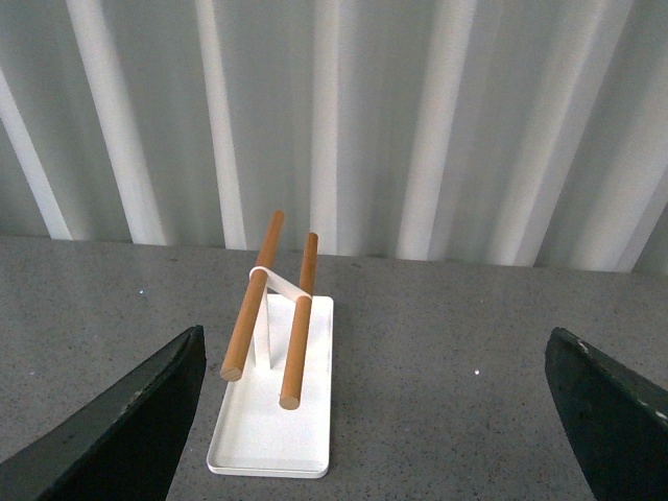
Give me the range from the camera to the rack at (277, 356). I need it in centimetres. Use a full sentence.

From where the picture was taken, the rack at (277, 356) is about 47 cm away.

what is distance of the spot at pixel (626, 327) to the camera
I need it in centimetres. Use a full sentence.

The camera is separated from the spot at pixel (626, 327) by 55 cm.

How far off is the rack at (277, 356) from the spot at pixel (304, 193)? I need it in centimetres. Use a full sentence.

distance from the spot at pixel (304, 193) to the rack at (277, 356) is roughly 28 cm

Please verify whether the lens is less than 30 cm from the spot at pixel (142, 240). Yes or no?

no

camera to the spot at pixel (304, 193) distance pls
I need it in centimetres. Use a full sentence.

From the viewpoint of this photo, the spot at pixel (304, 193) is 65 cm away.

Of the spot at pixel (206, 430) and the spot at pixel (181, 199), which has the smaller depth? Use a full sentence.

Measured from the camera, the closer of the spot at pixel (206, 430) and the spot at pixel (181, 199) is the spot at pixel (206, 430).

